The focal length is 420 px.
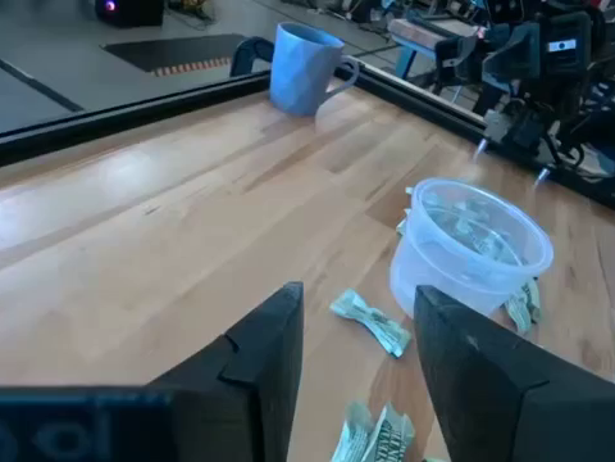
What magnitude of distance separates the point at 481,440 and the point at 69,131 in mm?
407

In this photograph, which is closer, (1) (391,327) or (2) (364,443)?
(2) (364,443)

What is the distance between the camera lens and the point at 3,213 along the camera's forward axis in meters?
0.29

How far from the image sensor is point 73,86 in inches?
95.05

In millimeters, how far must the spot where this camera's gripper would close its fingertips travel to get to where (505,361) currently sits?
47

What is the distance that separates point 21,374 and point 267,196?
0.24m

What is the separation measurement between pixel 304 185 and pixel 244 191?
0.07 m

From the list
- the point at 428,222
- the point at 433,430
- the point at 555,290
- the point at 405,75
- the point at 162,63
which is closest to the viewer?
the point at 433,430

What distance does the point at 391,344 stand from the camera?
0.950ft

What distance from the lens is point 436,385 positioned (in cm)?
8.9

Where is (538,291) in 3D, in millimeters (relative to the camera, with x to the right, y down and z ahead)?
(214, 56, 372)

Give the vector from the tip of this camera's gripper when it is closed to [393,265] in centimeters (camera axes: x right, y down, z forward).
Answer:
(5.7, 0.8, 23.6)

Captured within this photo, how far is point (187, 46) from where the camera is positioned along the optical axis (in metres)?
3.52

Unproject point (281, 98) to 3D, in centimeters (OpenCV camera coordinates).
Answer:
(-3.5, -18.0, 56.6)

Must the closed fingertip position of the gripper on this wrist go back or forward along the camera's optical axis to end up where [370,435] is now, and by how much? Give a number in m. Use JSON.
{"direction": "forward", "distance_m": 0.125}

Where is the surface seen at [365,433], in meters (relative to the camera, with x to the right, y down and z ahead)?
(0.033, 0.115, 0.234)

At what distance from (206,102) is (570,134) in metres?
0.59

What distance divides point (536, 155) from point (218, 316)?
2.063 ft

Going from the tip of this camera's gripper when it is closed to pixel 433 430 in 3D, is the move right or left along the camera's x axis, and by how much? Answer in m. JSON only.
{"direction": "right", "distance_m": 0.062}

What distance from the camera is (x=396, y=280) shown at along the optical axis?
0.34 meters

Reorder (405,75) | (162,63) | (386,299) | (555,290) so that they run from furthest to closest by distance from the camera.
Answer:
1. (162,63)
2. (405,75)
3. (555,290)
4. (386,299)

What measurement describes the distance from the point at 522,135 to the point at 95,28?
3.52 m

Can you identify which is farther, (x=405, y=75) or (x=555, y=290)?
(x=405, y=75)

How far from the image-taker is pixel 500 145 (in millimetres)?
691

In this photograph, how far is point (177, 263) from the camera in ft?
0.99

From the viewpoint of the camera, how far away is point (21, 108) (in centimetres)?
208.6

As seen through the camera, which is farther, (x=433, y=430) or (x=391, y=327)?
(x=391, y=327)
